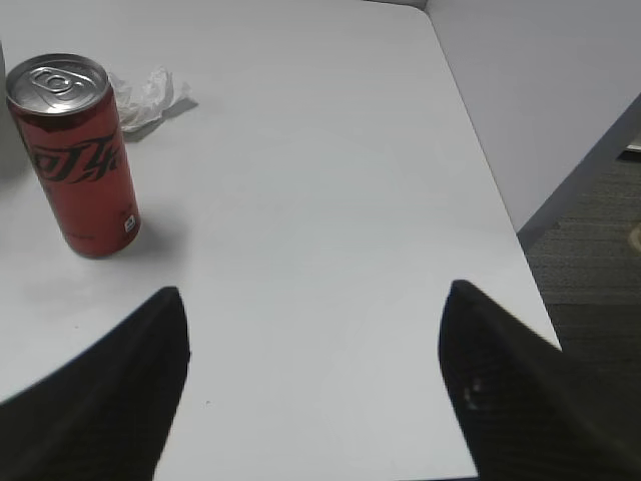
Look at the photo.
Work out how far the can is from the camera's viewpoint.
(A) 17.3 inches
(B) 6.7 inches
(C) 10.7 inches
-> (C)
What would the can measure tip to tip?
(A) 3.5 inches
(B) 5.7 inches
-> (B)
